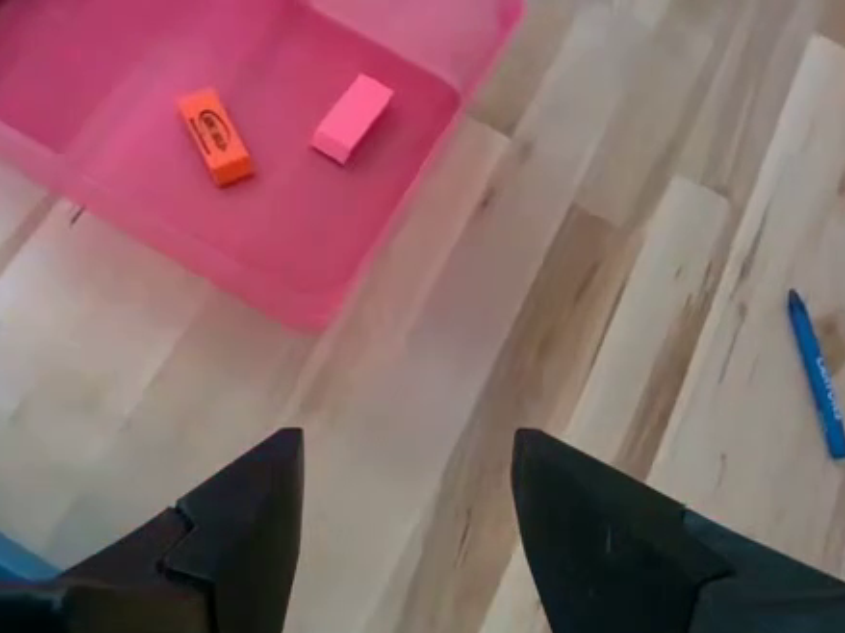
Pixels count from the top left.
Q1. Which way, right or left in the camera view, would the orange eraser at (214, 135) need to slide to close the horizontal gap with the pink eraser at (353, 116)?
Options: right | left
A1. right

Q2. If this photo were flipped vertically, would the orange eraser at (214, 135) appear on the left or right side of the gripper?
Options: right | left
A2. left

